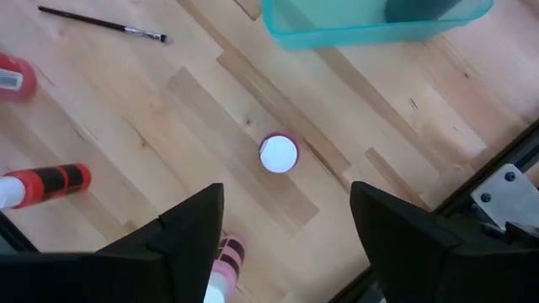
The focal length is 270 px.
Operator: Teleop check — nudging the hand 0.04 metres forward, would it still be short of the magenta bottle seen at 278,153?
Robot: Yes
